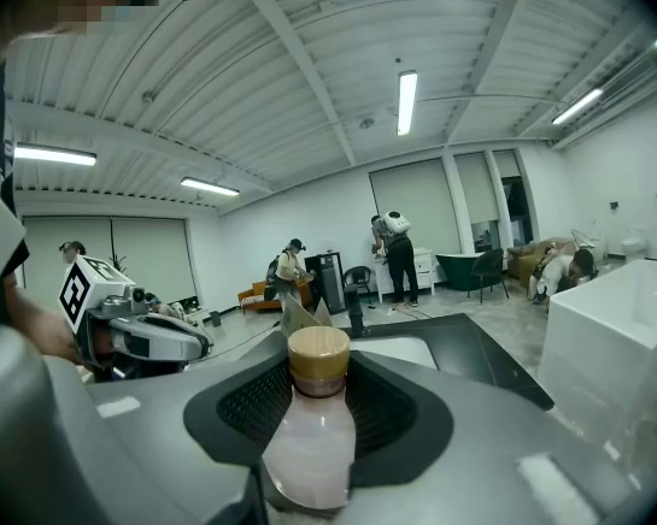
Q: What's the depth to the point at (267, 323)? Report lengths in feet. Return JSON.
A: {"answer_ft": 10}
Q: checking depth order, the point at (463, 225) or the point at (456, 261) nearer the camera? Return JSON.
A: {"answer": "point at (456, 261)"}
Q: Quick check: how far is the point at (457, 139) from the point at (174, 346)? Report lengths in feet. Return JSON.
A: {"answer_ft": 14}
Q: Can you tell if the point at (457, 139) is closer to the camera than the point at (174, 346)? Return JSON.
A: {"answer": false}
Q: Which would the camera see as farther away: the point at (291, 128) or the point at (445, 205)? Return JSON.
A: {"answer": "point at (445, 205)"}
